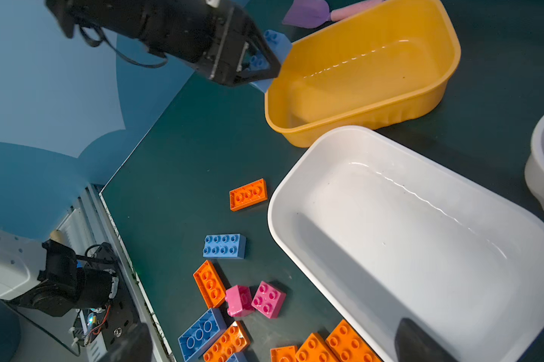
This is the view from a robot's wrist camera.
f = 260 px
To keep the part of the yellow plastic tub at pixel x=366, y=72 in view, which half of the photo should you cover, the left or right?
left
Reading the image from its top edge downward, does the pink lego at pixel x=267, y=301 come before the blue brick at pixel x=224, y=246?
no
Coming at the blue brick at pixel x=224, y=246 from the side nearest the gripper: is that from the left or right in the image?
right
